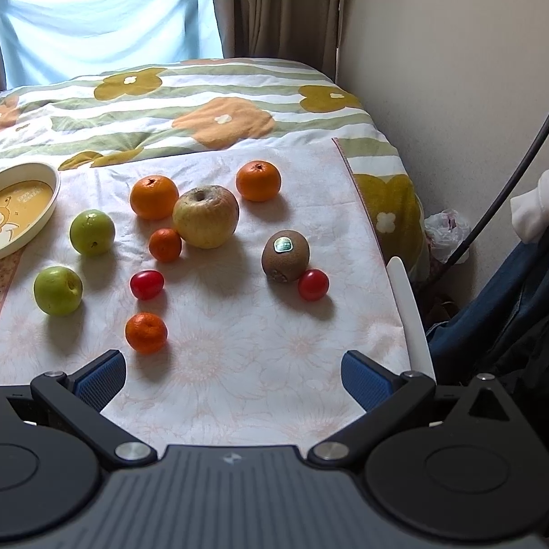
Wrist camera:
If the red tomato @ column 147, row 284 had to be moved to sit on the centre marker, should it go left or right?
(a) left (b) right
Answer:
b
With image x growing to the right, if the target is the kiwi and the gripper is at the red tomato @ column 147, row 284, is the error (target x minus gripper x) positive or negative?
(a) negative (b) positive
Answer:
b
